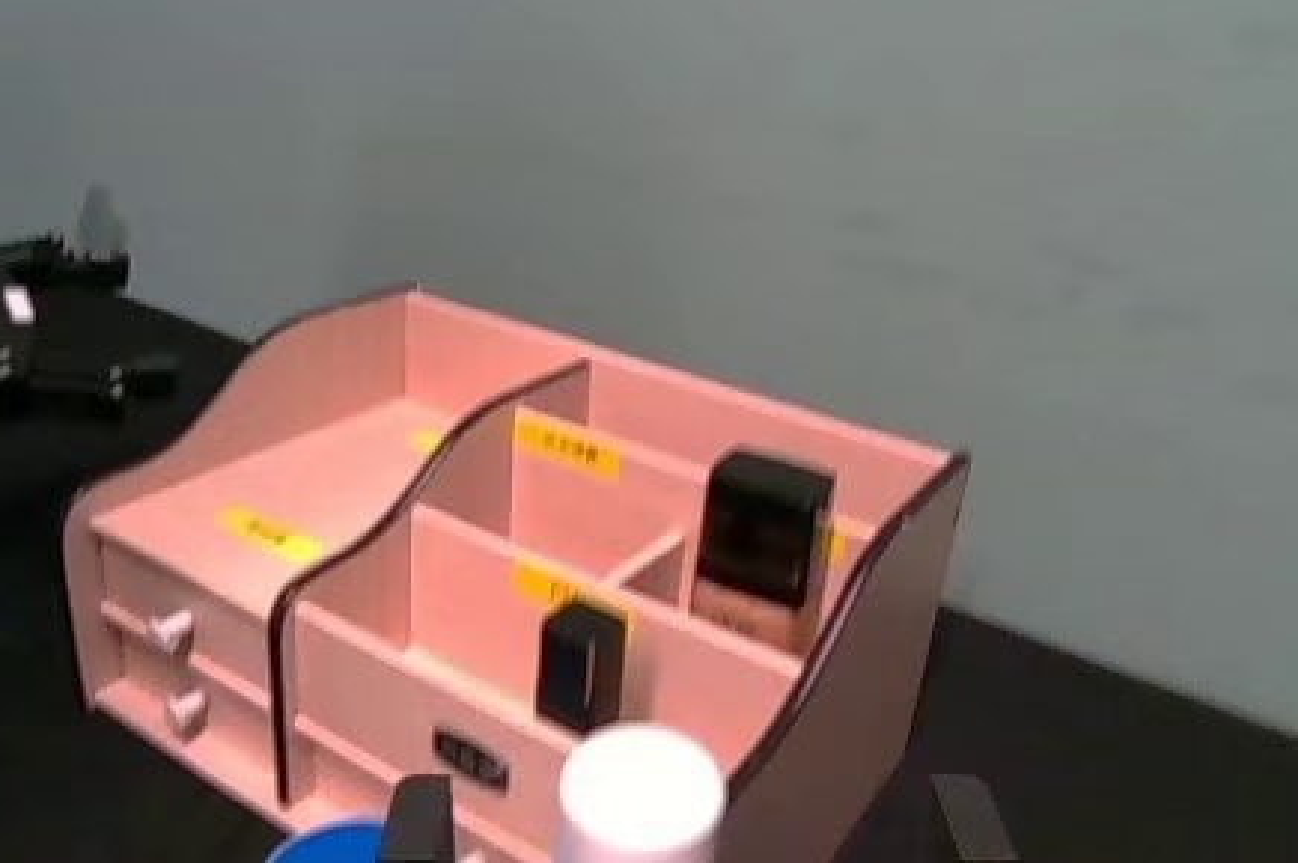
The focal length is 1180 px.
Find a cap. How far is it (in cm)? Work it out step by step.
Pixel: (638, 790)
Edges: (559, 816), (716, 834)
Span in pixels = √((716 − 559)² + (834 − 816)²) = 158 px
Physical span ≈ 3.2 cm
Depth = focal length × physical span / span in pixels = 1180 × 3.2 / 158 = 23.9 cm
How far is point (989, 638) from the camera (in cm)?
56.7
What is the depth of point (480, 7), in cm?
65.9
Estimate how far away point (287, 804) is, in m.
0.415
